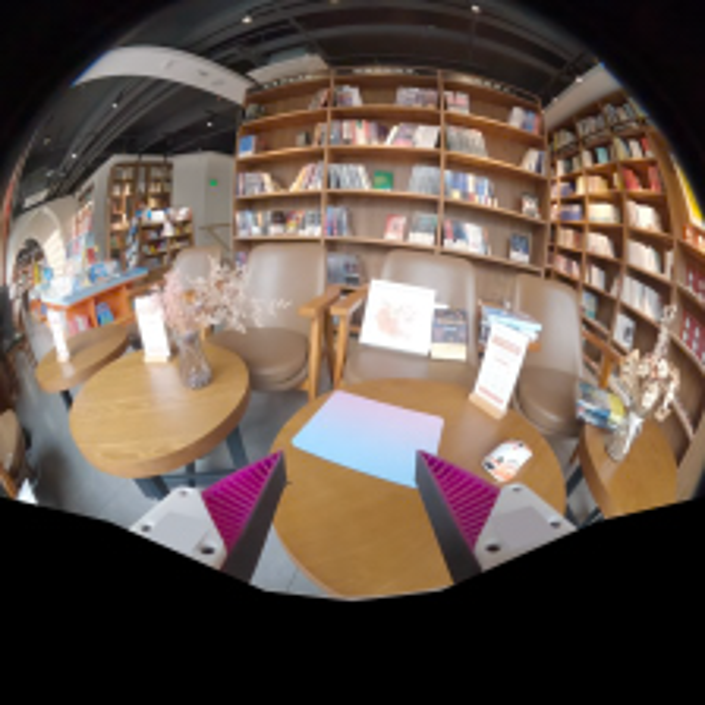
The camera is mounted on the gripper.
the round wooden table at (143, 410) distance from viewpoint: 50.0 cm
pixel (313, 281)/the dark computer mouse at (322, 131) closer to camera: not in this picture
pixel (278, 511) z-depth: 35.6 cm
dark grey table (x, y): not visible
